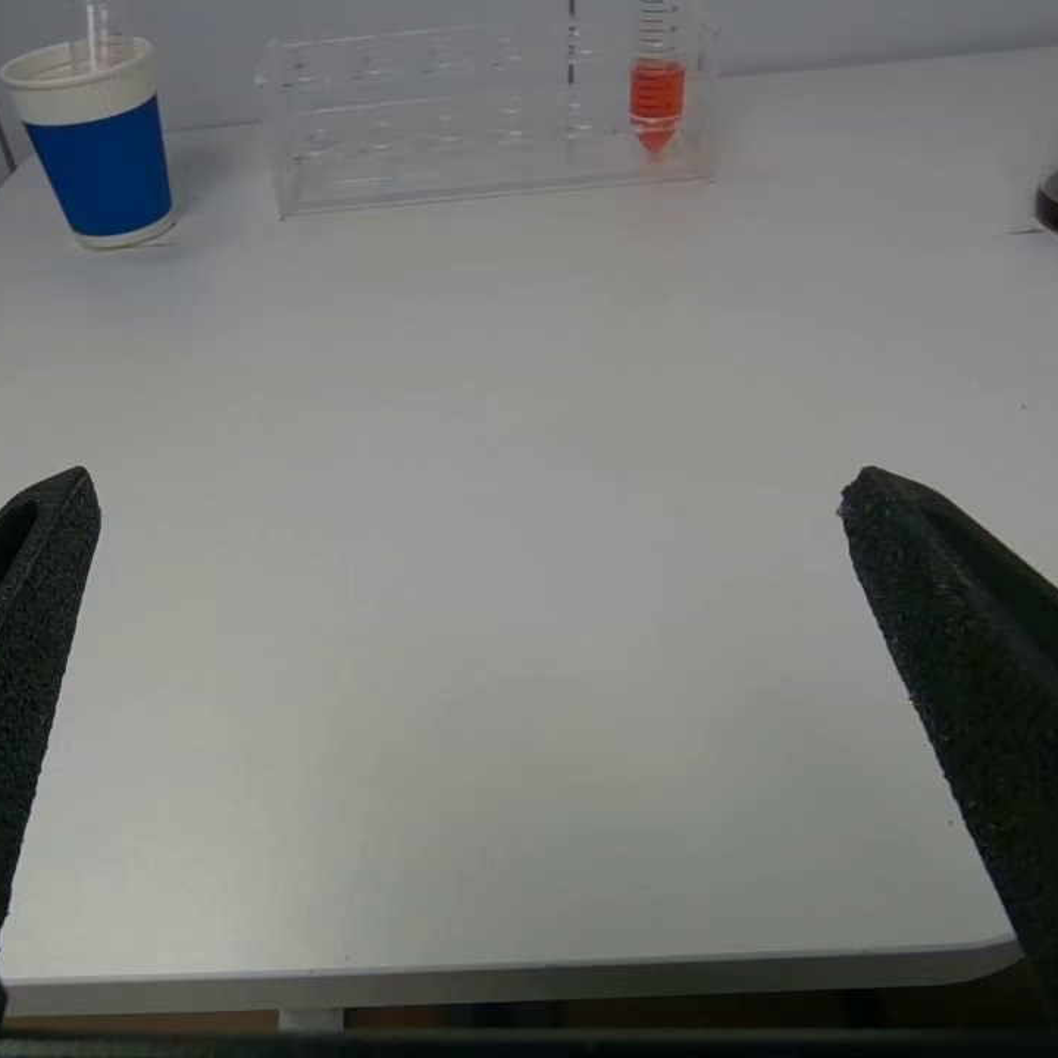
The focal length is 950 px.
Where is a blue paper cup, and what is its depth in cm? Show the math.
Location: (87, 112)
Edges: (78, 70), (101, 249)
Apparent size = √((101 − 78)² + (249 − 70)²) = 180 px
True size ≈ 9.4 cm
Depth = focal length × true size / apparent size = 950 × 9.4 / 180 = 49.6 cm
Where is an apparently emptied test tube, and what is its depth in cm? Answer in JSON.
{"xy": [656, 56], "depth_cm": 50.1}
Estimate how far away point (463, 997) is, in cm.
20.9
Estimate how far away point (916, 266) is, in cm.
42.4
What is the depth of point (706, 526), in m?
0.31
